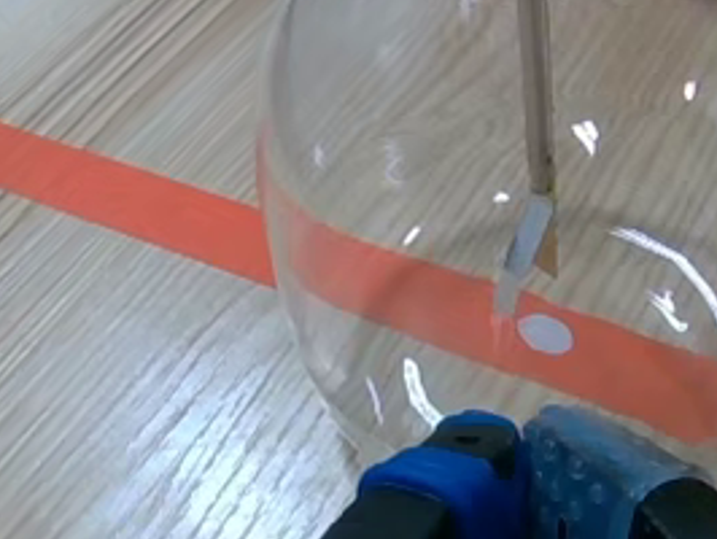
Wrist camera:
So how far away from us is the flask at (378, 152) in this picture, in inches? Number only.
5.8
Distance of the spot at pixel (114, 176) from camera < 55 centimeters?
yes
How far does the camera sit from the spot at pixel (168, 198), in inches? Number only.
10.4
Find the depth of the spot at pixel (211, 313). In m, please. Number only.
0.236
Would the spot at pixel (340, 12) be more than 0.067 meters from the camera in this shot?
yes
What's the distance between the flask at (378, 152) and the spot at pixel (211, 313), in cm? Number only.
9.9
